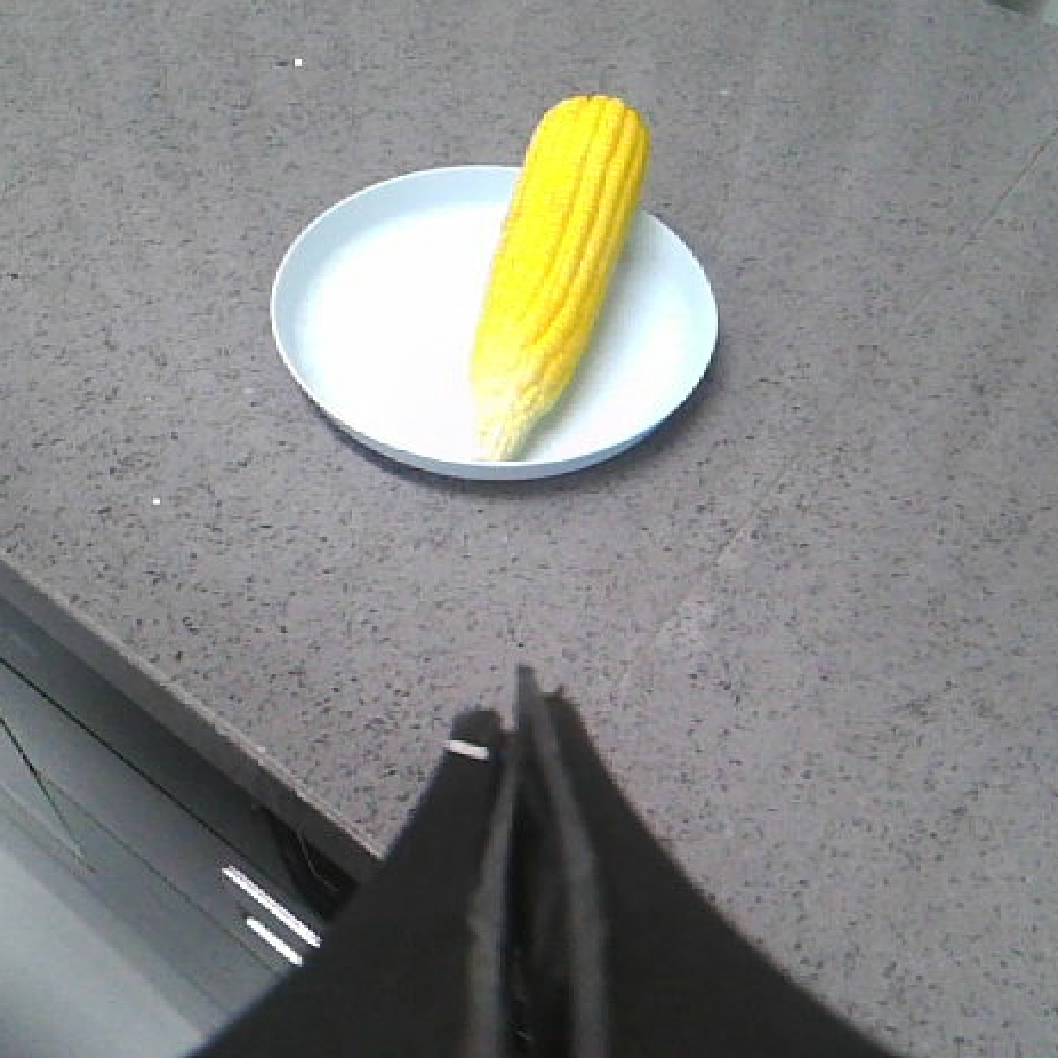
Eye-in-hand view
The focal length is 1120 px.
Q: Is the corn's width under 20 mm?
[A] Yes
[B] No
A: B
Q: Range to the corn?
[A] 209 mm
[B] 1000 mm
[C] 457 mm
[D] 2187 mm
A: C
